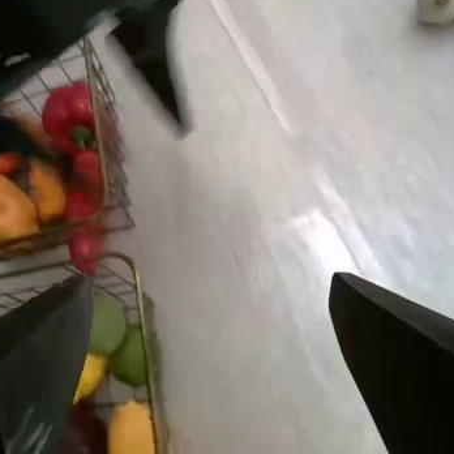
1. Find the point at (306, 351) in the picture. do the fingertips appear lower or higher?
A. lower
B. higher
B
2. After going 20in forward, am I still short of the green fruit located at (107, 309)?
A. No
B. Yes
A
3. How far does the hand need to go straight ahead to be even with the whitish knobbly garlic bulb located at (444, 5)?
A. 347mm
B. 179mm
A
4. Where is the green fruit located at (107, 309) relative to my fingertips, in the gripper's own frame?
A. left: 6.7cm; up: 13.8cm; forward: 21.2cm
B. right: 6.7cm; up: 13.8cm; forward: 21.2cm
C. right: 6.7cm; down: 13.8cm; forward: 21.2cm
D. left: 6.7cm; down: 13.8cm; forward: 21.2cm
D
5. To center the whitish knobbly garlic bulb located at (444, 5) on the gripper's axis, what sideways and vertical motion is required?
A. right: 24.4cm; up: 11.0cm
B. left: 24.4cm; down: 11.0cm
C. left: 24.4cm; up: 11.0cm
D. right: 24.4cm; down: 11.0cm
A
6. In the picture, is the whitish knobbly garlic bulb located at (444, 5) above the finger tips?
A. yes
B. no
A
